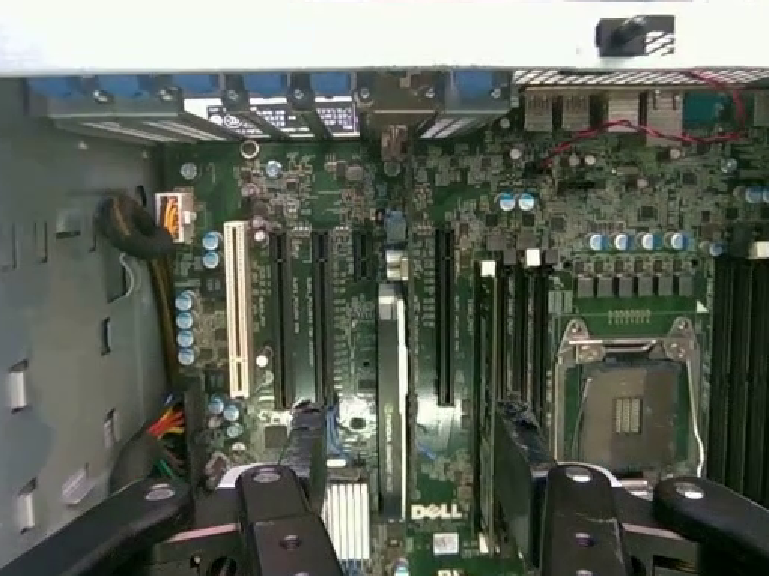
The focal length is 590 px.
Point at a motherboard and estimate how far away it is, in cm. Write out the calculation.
Location: (525, 260)
Edge pixels: (180, 365), (713, 320)
Apparent size = √((713 - 180)² + (365 - 320)²) = 535 px
True size ≈ 27.3 cm
Depth = focal length · true size / apparent size = 590 · 27.3 / 535 = 30.1 cm
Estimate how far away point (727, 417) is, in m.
0.309
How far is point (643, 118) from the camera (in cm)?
26.8
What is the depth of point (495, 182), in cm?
29.6
